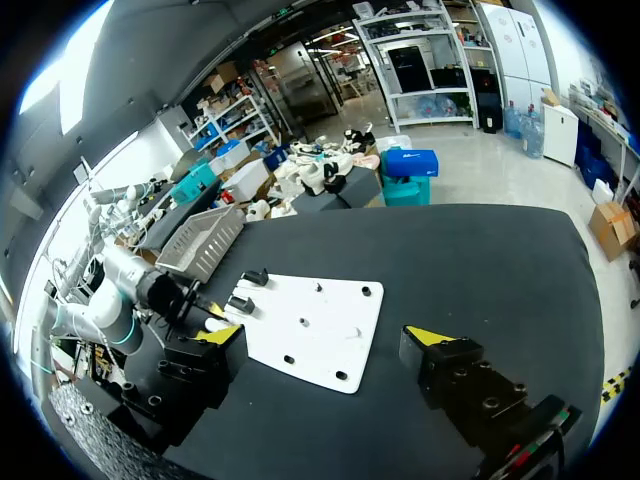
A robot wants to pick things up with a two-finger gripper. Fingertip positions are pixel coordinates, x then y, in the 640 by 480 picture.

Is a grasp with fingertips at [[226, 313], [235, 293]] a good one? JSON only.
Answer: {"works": false, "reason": "misses"}

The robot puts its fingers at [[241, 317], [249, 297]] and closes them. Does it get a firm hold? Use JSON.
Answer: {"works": true}

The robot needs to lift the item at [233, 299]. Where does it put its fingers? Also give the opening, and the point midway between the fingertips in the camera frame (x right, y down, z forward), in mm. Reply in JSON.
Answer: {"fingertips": [[241, 320], [250, 295]], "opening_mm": 52, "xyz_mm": [-141, 103, 355]}

